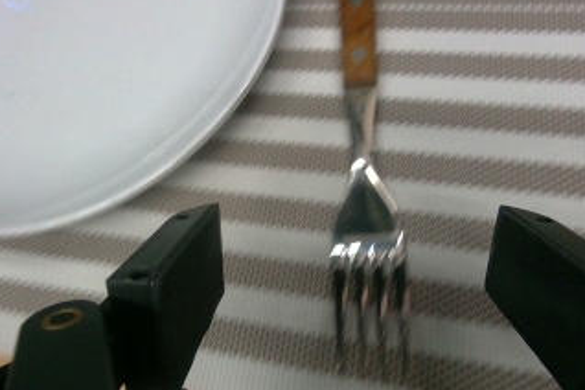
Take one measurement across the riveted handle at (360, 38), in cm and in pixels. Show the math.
Real size ≈ 1.2 cm
Edge pixels: (343, 39), (374, 38)
Apparent size = √((374 − 343)² + (39 − 38)²) = 31 px
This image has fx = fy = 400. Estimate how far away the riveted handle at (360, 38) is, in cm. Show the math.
Depth = focal length × real size ÷ apparent size = 400 × 1.2 ÷ 31 = 15.5 cm
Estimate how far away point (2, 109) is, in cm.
18.0
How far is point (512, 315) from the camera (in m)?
0.089
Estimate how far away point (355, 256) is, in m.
0.132
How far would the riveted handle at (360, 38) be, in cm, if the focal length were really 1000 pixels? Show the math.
Depth = focal length × real size ÷ apparent size = 1000 × 1.2 ÷ 31 = 38.7 cm
